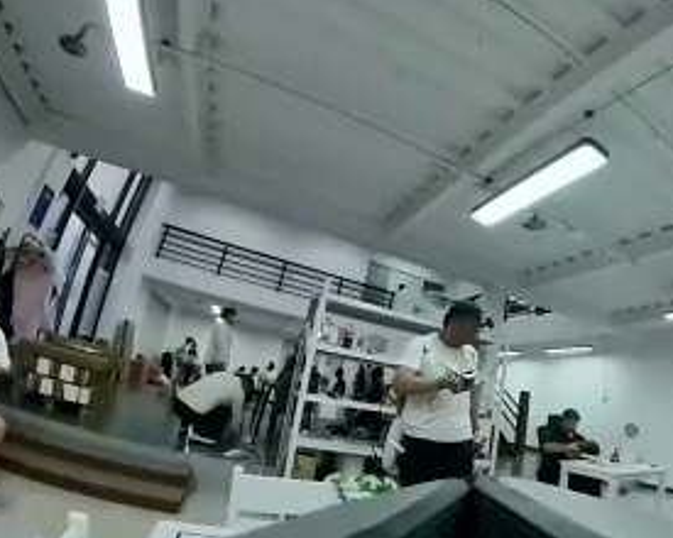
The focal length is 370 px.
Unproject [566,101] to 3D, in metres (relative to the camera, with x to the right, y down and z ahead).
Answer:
(1.110, -0.899, 1.554)

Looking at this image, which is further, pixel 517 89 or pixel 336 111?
pixel 336 111

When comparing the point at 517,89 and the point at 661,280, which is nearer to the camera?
the point at 517,89

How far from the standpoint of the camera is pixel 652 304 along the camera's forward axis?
12.399 feet

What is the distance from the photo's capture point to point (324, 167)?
3.265 metres

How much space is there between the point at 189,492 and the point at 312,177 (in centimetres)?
290.4

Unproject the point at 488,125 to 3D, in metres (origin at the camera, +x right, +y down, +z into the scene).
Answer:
(0.931, -0.956, 2.182)

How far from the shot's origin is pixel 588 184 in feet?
7.568

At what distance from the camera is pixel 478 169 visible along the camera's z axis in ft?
7.657

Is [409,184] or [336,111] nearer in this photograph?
[336,111]

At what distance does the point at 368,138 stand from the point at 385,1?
1149mm

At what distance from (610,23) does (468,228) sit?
248.0cm

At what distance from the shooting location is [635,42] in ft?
3.691

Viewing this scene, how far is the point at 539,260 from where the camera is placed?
378.4 cm

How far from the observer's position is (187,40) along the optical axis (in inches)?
77.80

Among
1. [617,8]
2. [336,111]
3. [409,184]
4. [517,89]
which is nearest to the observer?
[617,8]

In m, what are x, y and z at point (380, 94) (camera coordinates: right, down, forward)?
(0.231, -1.107, 2.248)

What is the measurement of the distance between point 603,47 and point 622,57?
0.177 meters

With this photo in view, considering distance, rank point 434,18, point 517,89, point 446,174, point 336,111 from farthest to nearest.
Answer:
point 446,174 > point 336,111 > point 517,89 > point 434,18

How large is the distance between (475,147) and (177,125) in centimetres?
248.9

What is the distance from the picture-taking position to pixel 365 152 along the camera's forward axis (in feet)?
9.490

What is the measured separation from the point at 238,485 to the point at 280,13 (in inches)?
84.99

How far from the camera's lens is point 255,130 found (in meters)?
3.016
